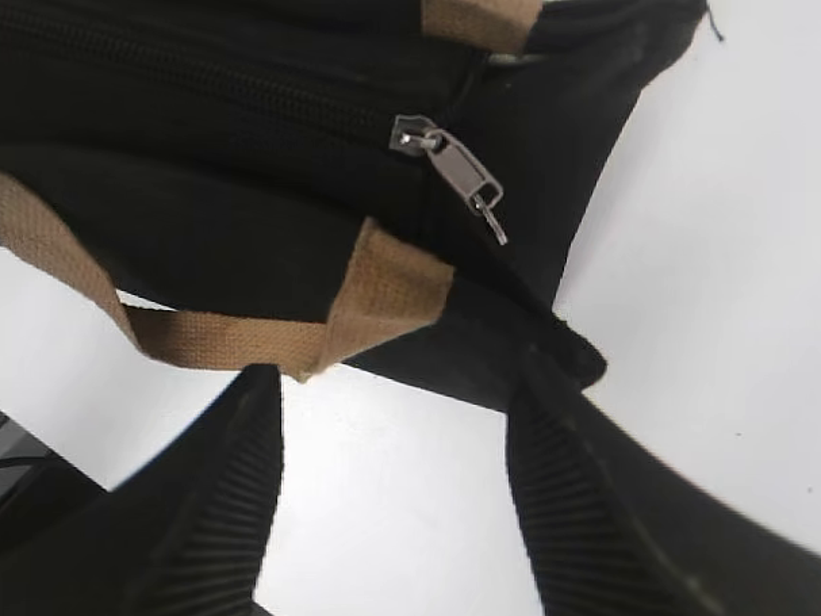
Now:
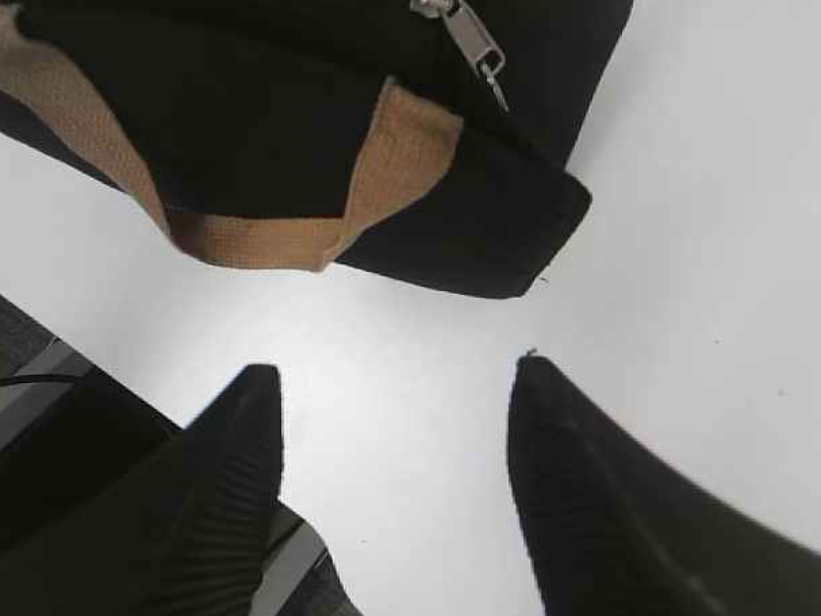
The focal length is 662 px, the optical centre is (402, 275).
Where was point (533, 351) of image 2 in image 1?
hidden
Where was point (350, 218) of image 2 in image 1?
[331, 345]
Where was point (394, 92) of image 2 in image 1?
[373, 238]
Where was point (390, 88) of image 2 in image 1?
[368, 233]
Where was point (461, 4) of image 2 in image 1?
[451, 141]
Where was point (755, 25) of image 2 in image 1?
[765, 88]
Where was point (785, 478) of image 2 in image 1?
hidden
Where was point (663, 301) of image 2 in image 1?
[676, 380]
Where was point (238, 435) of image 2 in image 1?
on the gripper
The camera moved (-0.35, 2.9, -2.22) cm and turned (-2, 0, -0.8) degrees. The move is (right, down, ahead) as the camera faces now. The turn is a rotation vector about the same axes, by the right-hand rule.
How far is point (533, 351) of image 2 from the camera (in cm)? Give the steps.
Match in image 1: hidden, so can't triangulate
Estimated depth ≈ 37.2 cm
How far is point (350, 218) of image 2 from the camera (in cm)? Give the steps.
Match in image 1: (331, 345)
Lens distortion: small
Corrected for the turn = (331, 345) rotated by (2, 0, 0.8) degrees = (330, 321)
Disparity in y = 321 − 218 = 103 px
Pixels from centre = 321 − 275 = 46 px
Depth = (focal length × move down − pixels from centre × move ahead) ÷ disparity = (662 × 2.9 − 46 × (-2.22)) ÷ 103 = (1919.8 − (-102.12)) ÷ 103 = 2021.92 ÷ 103 = 19.6 cm
